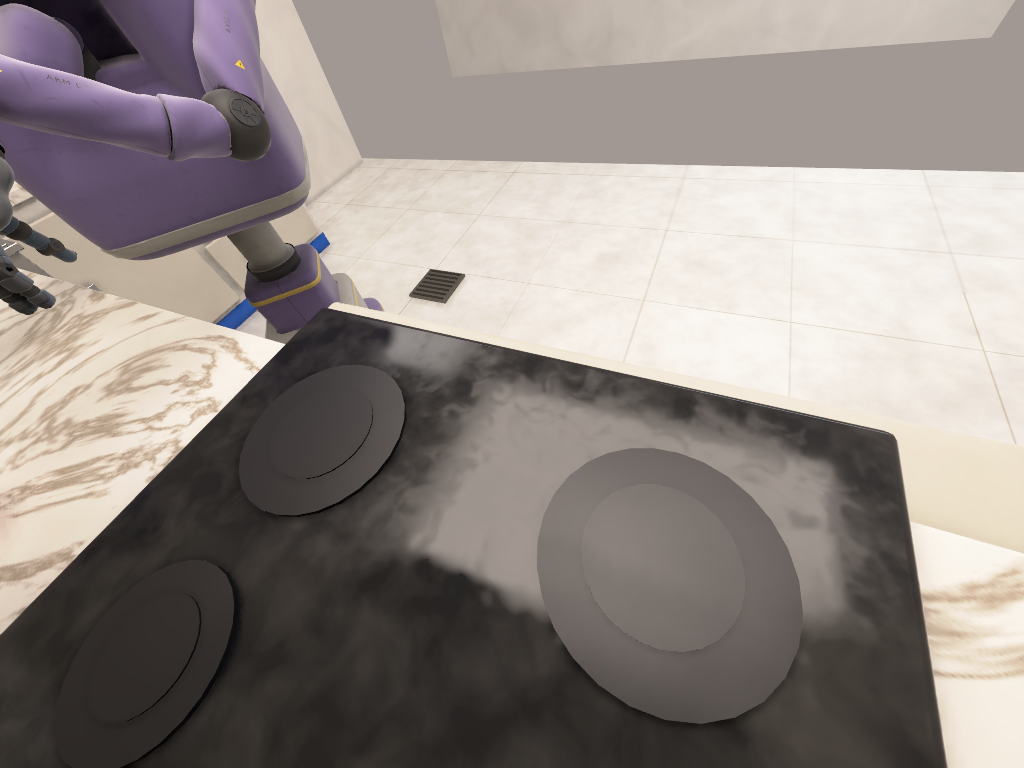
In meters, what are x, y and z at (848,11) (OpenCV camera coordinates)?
(2.810, -3.110, 3.072)

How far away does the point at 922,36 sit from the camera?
9.915 feet

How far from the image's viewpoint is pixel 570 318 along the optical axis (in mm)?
1769

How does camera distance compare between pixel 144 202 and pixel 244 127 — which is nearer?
pixel 244 127

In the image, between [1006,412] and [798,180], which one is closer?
[1006,412]

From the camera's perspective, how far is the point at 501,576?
0.985ft

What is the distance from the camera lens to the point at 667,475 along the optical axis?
322mm

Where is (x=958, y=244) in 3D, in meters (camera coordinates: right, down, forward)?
(2.020, -0.631, 1.664)

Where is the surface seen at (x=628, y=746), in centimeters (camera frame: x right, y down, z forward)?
(7.3, 22.8, 23.1)

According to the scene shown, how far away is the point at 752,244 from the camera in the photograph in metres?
1.882

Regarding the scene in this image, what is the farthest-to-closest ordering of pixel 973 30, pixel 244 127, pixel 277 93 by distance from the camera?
pixel 973 30, pixel 277 93, pixel 244 127

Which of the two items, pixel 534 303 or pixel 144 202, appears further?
pixel 534 303

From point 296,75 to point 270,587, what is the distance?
3686 mm

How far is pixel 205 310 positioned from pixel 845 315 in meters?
3.053

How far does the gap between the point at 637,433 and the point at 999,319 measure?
6.739 feet

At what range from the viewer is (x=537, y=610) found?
0.926ft

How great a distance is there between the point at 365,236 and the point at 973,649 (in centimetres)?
292.9

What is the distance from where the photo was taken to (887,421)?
15.75 inches

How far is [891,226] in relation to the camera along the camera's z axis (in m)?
1.802

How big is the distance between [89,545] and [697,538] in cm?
58.8

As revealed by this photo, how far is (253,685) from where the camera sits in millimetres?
282

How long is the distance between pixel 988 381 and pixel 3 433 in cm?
250.1

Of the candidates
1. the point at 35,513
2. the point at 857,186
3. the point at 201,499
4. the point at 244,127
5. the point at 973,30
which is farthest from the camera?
the point at 973,30
